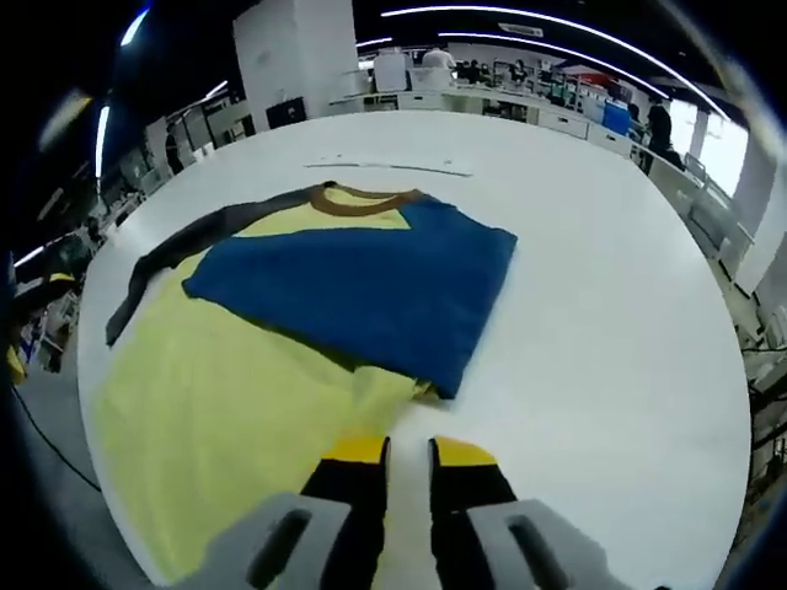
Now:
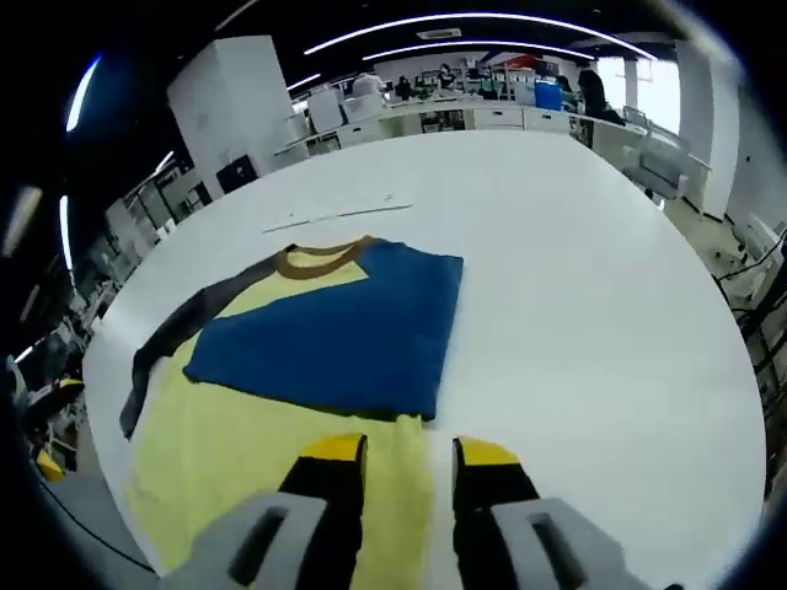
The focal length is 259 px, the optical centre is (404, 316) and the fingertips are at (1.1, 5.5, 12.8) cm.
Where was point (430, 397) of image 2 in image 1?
[455, 371]
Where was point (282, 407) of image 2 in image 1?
[278, 339]
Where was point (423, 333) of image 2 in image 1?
[461, 301]
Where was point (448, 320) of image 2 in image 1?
[491, 294]
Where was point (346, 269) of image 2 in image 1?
[386, 216]
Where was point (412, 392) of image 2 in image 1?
[434, 361]
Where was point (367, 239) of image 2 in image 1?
[415, 192]
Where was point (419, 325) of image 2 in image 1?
[459, 291]
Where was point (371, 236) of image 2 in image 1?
[421, 191]
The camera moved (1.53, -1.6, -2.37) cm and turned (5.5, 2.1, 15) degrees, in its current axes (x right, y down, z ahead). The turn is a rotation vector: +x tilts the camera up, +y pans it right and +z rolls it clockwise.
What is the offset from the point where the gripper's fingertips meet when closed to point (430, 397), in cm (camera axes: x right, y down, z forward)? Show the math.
In image 1: (455, 371)
Lens distortion: small
With the camera's turn undone = (455, 371) rotated by (-5.5, -2.1, -15) degrees = (462, 383)
Shift in x = 462 - 430 = 32 px
Pixels from centre = 462 - 404 = 58 px
Depth = (focal length * move right - pixels from centre * move ahead) / shift = (259 * 1.53 - 58 * (-2.37)) / 32 = (396.27 - (-137.46)) / 32 = 533.73 / 32 = 16.7 cm
Right of the camera ~ 1.7 cm
Down from the camera ~ 5.5 cm
Offset = (right, down, depth) - fingertips = (1.7, 5.5, 16.7) - (1.1, 5.5, 12.8) = (0.6, 0.0, 3.9) cm
Between the fingers? no
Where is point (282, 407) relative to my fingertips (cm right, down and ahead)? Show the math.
In image 1: (278, 339)
Lens distortion: too large to triangulate
Estimated depth ~ 18.0 cm
Right of the camera ~ -9.7 cm
Down from the camera ~ 7.2 cm
Offset = (right, down, depth) - fingertips = (-9.7, 7.2, 18.0) - (1.1, 5.5, 12.8) = (-10.8, 1.7, 5.2) cm
Between the fingers? no
